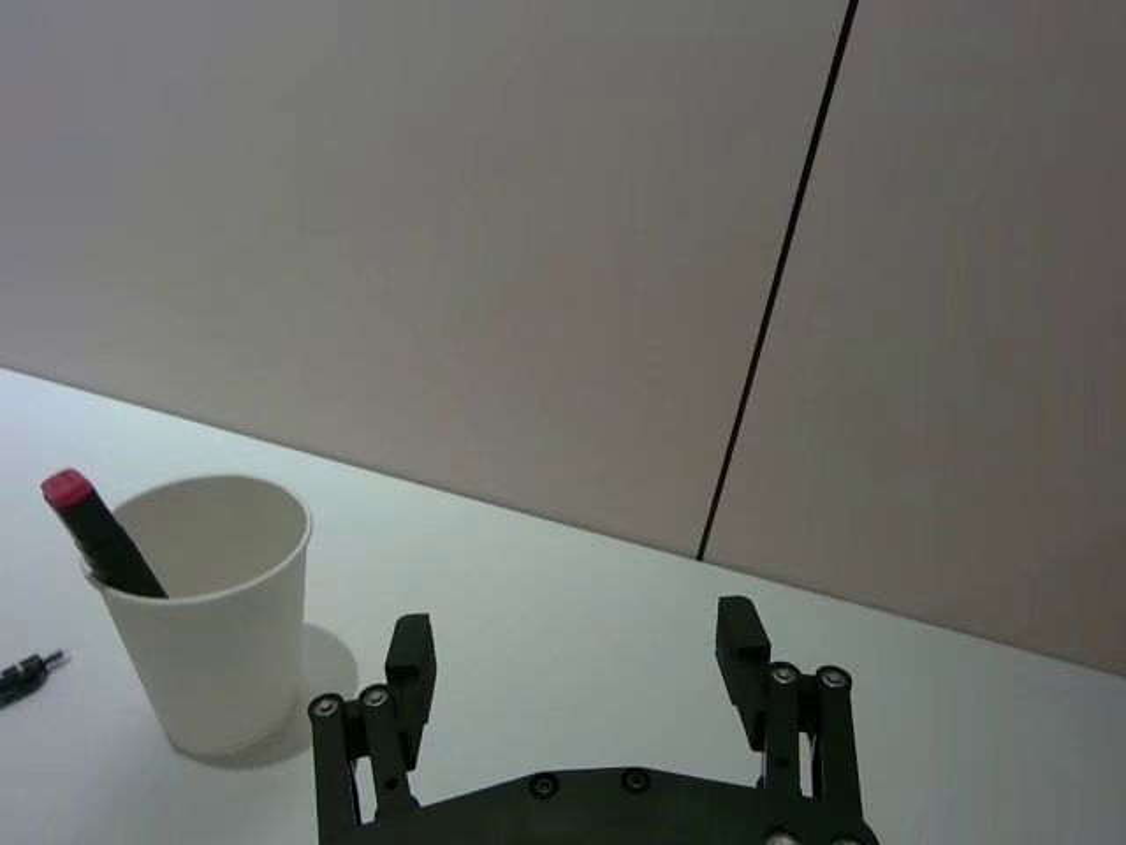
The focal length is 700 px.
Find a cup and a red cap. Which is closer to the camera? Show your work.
Cup: at (213, 650), depth ≈ 28.0 cm
Red cap: at (67, 484), depth ≈ 23.8 cm
Compare the depths: 23.8 < 28.0
Closer to the camera: red cap
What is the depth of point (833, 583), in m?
0.474
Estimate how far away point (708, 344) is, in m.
0.423
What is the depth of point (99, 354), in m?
0.569
